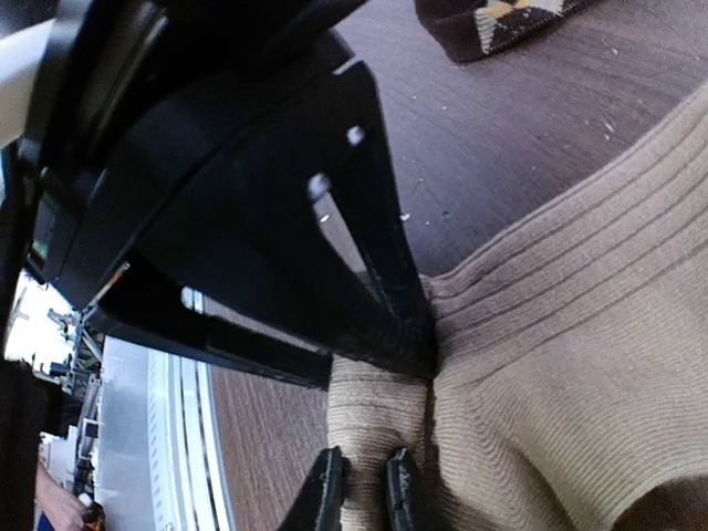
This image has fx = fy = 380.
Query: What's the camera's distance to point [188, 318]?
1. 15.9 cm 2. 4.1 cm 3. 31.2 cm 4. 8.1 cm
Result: 4
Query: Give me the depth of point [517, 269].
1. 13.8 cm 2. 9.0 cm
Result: 2
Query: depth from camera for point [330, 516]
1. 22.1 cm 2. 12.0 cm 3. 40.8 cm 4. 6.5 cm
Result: 4
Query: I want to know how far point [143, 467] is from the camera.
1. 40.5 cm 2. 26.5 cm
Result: 2
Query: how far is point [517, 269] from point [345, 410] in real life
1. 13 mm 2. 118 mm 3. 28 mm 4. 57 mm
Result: 4
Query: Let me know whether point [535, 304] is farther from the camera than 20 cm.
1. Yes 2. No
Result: 2
